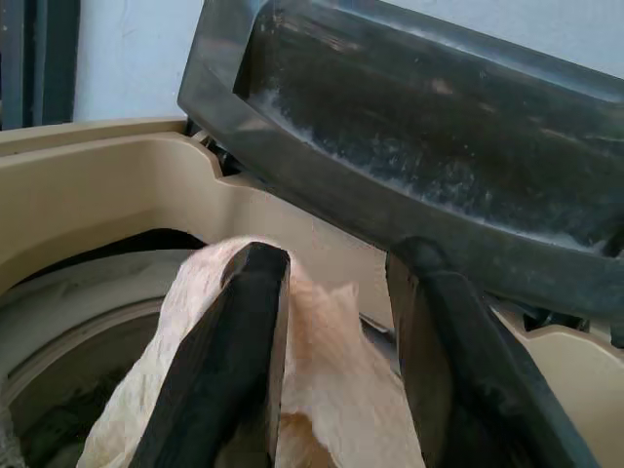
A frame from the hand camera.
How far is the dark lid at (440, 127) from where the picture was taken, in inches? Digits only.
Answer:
12.1
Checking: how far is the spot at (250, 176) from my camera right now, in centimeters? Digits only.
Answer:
37.1
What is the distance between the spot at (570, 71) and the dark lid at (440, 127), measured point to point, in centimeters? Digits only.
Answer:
9.4
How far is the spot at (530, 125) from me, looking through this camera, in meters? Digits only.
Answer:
0.285
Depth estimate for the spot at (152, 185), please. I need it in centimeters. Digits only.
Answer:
36.3
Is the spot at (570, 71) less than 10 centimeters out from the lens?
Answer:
no
